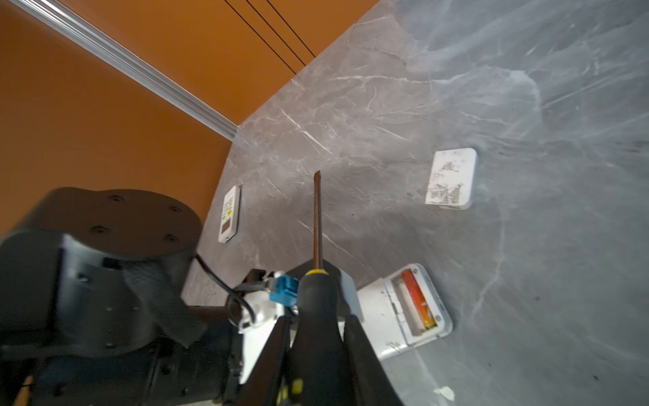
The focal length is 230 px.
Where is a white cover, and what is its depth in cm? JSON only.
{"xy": [451, 179], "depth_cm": 21.0}
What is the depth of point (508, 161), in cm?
19.3
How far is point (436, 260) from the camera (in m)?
0.20
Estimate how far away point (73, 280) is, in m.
0.10
